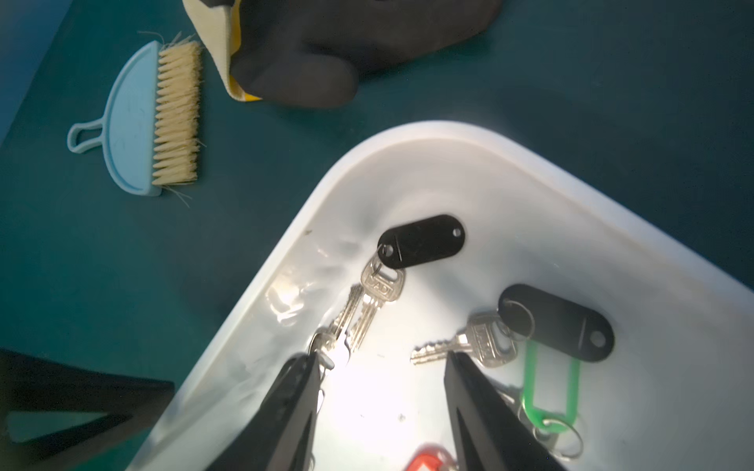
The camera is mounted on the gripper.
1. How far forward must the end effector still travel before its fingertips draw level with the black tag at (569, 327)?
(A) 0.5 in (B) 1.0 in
(B)
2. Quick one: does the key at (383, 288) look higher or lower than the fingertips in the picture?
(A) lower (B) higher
(B)
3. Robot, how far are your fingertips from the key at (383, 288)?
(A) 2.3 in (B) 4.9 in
(A)
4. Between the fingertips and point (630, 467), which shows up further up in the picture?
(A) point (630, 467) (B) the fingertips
(B)
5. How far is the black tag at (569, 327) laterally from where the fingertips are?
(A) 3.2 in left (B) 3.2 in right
(B)
